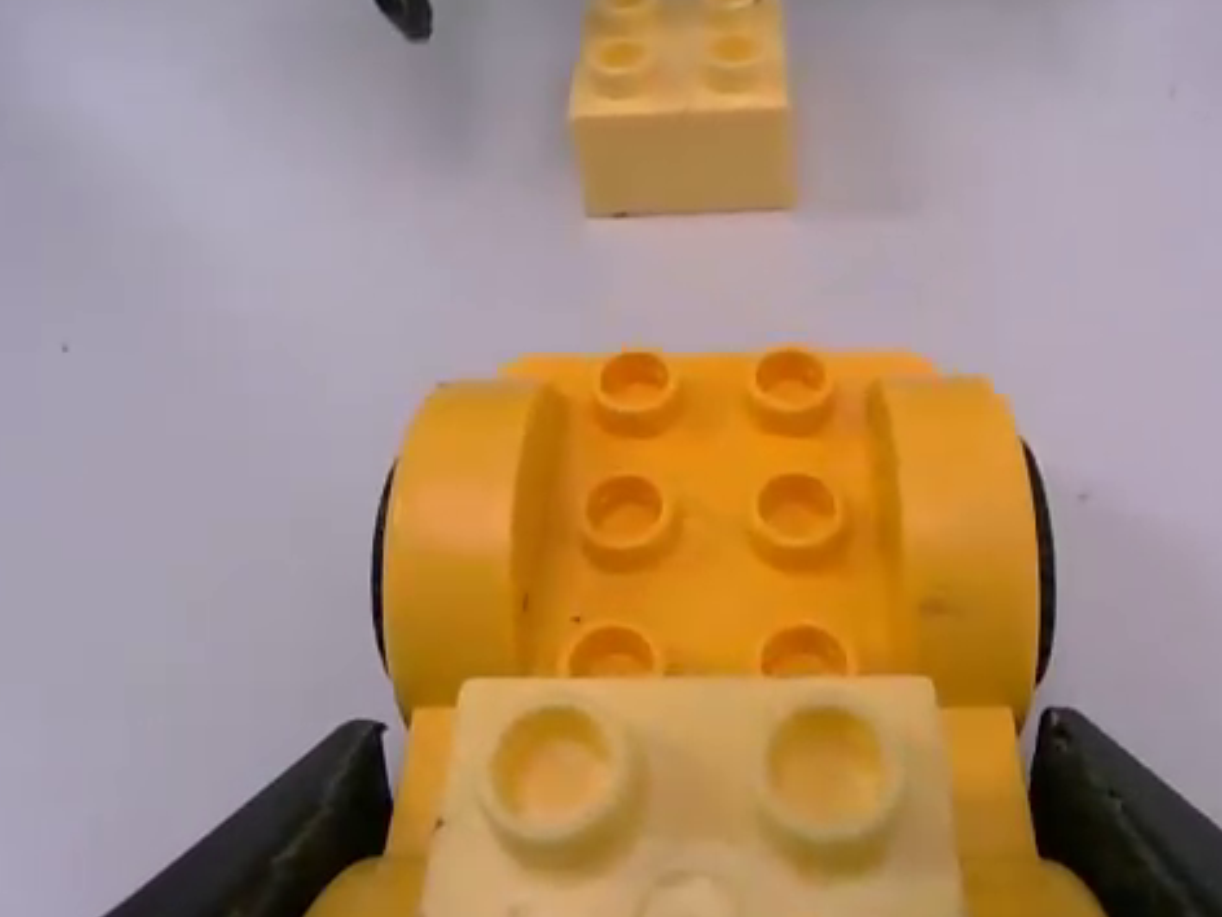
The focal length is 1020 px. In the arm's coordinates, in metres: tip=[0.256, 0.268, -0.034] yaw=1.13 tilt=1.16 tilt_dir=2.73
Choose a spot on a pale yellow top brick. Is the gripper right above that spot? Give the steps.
Pale yellow top brick: pixel (689, 900)
Where the gripper would land: (714, 778)
Error right in the image ≈ 0.001 m
Error up in the image ≈ -0.018 m
Image right, in the arm's axes = (cos(yaw), sin(yaw)) = (cos(1.13), sin(1.13)) = (0.427, 0.904)
Image up, in the arm's axes = (-sin(yaw), cos(yaw)) = (-0.904, 0.427)
Move = error right × image right + error up × image up = 0.001 × (0.427, 0.904) + (-0.018) × (-0.904, 0.427) = (0.017, -0.007) m
New position = tip + move = (0.256, 0.268) + (0.017, -0.007) = (0.273, 0.261) m
Distance to move = √(0.017² + (-0.007)²) = 0.018 m
Lined up (within 0.02 m)? 0.018 < 0.02, so yes
